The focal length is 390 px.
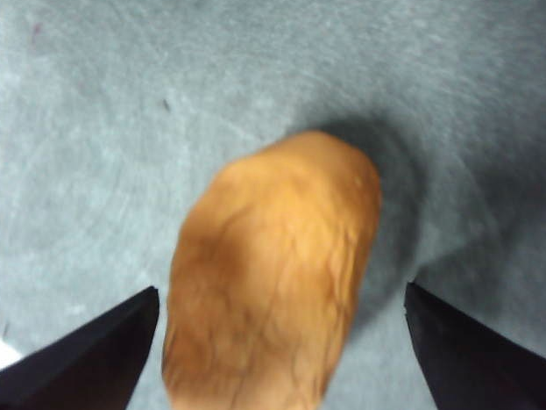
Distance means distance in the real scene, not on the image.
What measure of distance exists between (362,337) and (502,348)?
0.057 meters

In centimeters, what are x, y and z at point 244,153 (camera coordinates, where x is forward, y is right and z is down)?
(13.9, -1.0, -1.8)

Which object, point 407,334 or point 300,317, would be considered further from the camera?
point 407,334

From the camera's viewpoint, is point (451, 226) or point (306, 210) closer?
point (306, 210)

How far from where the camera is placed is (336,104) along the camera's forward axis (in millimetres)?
125

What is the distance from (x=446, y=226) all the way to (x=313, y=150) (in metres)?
0.053

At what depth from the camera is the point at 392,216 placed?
0.125m

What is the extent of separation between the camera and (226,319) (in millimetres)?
95

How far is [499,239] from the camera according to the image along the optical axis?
115 mm

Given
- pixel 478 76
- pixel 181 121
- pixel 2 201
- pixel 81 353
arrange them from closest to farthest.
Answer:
1. pixel 81 353
2. pixel 478 76
3. pixel 181 121
4. pixel 2 201

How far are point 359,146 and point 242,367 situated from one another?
7.4 cm

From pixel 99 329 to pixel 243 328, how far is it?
1.33 inches

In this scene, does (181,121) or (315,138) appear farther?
(181,121)

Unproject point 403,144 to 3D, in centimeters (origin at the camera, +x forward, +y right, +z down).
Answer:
(12.0, 4.0, -1.9)

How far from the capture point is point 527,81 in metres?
0.107

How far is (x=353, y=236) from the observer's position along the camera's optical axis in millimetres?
90

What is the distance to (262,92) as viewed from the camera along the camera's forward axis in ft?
0.439

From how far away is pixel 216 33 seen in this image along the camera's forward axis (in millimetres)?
136

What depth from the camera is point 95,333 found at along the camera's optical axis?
0.304ft

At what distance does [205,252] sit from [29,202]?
12.8 cm

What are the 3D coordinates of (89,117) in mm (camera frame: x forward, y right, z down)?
(161, -74, -35)

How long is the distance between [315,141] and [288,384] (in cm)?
5.9

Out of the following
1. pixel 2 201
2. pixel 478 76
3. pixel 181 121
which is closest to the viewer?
pixel 478 76
